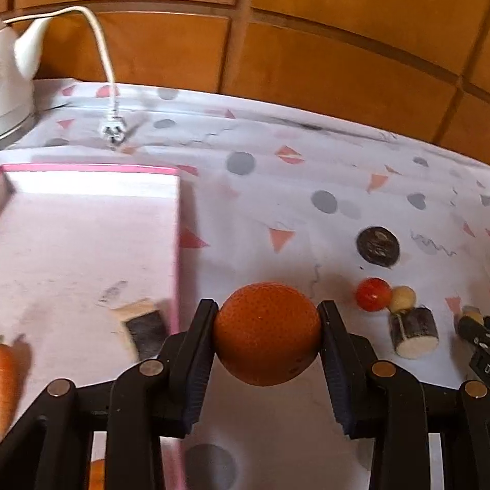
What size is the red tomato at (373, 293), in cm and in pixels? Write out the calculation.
Physical size ≈ 2.6 cm
Opposite edges: (373, 277), (373, 311)
Apparent size = 311 - 277 = 34 px
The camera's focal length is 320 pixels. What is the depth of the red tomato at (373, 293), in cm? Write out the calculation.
Distance from the camera = focal length * physical size / apparent size = 320 * 2.6 / 34 = 24.5 cm
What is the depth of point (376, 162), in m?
0.428
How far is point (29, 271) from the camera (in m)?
0.183
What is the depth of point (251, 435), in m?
0.148
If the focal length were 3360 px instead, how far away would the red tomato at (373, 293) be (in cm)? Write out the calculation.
Distance from the camera = focal length * physical size / apparent size = 3360 * 2.6 / 34 = 256.9 cm
